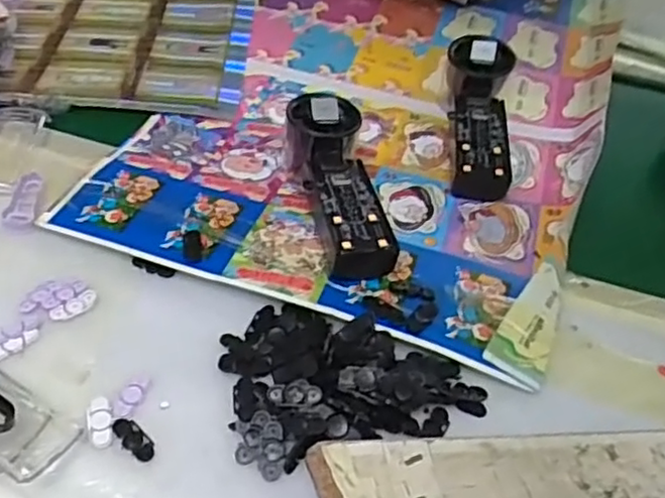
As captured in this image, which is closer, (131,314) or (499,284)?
(131,314)

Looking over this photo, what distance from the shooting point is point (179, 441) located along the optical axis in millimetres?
367

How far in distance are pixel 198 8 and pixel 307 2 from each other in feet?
0.392

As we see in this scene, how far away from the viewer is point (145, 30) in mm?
691

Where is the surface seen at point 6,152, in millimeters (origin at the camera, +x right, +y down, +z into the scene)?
(-253, -75, 513)

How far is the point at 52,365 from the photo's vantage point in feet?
1.284

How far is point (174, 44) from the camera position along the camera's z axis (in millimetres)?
677

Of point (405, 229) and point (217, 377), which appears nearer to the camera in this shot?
point (217, 377)

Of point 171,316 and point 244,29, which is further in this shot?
point 244,29

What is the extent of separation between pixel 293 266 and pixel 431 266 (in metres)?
0.096

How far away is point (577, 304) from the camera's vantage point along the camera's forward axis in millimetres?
472

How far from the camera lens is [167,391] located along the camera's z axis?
385 mm

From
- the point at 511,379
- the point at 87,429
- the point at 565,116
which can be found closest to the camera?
the point at 87,429

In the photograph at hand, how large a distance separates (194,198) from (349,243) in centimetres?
13.4

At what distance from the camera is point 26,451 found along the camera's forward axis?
1.135ft

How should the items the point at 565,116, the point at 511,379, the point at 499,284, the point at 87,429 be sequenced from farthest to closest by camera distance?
the point at 565,116 → the point at 499,284 → the point at 511,379 → the point at 87,429

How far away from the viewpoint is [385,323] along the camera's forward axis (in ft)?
1.400

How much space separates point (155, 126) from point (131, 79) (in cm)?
7.7

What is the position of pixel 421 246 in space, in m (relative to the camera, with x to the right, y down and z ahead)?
(0.064, -0.002, 0.500)

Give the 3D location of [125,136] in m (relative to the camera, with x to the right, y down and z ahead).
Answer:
(-0.177, -0.096, 0.571)

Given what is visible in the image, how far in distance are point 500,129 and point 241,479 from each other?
1.184 feet

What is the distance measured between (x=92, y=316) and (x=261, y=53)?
366 mm

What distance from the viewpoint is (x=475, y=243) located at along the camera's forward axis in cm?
50.4
